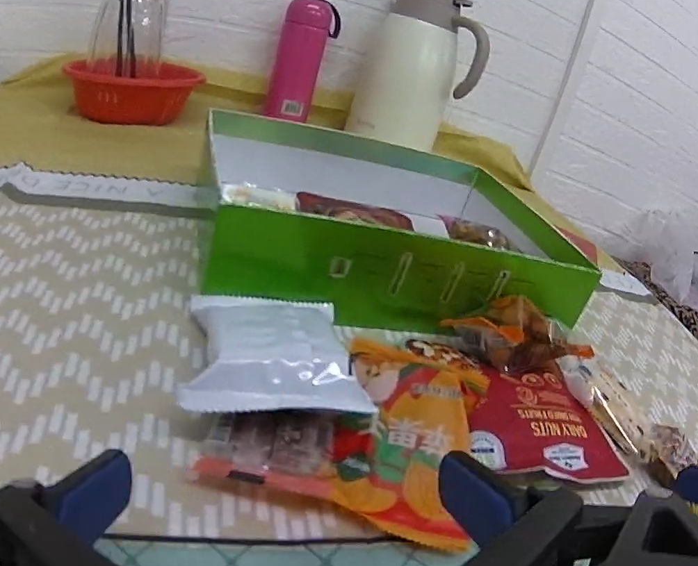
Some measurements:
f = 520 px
Along the camera's viewing axis, the spot at pixel (x=447, y=82) is 676 mm out.
The image puts the spot at pixel (x=8, y=185) at a depth of 339 mm.
From where the picture was taken, the spot at pixel (x=428, y=62) is about 651 mm away.
In this image, the depth of the spot at pixel (x=673, y=69) is roughly 848 mm.
In this image, the depth of the spot at pixel (x=25, y=455) is roughly 168 mm.
The z-distance from the camera to the spot at pixel (x=544, y=51) is 790 mm.
The depth of the spot at pixel (x=386, y=119) is 687 mm.
